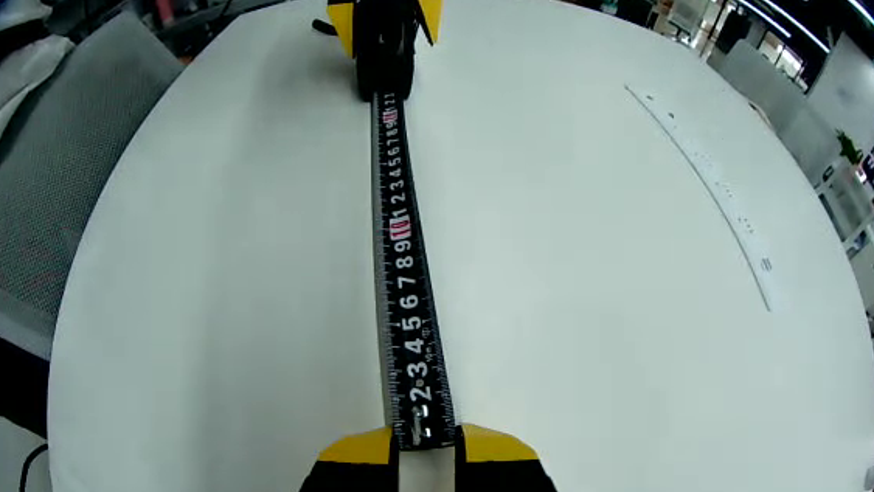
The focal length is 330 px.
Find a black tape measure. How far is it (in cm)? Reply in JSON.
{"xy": [423, 422], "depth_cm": 11.3}
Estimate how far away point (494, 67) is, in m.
0.28
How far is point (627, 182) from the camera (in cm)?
21.1
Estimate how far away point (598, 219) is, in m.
0.19
